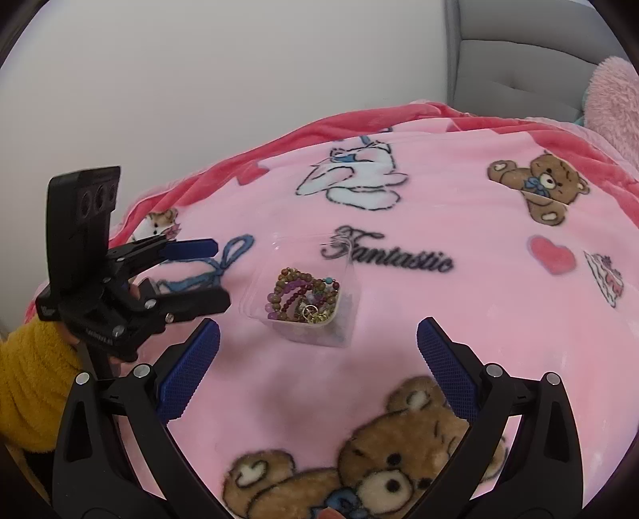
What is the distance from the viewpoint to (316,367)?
218 mm

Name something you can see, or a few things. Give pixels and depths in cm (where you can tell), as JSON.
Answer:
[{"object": "bracelets", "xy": [303, 297]}, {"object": "white wall", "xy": [199, 80], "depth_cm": 53.3}]

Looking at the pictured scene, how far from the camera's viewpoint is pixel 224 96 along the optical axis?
1.953 feet

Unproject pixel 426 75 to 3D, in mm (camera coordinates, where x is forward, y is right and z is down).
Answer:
(738, 445, -722)

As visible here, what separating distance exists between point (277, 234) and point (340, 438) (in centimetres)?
27.9

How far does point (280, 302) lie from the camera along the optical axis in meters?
0.252

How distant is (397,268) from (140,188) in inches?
32.24

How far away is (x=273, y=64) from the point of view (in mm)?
583

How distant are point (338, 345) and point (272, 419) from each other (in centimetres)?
9.7

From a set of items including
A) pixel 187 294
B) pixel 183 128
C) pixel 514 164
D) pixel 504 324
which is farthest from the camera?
pixel 183 128

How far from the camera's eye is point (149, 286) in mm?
321

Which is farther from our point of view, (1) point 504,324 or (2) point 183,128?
(2) point 183,128

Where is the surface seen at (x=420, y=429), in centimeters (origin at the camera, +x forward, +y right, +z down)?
(14.9, 8.4, 14.5)

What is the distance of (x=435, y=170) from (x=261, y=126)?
0.562 metres

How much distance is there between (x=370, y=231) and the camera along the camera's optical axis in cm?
31.4

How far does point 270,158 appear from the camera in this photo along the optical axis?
1.791ft

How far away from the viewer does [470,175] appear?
14.23 inches

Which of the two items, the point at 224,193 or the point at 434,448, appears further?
the point at 224,193
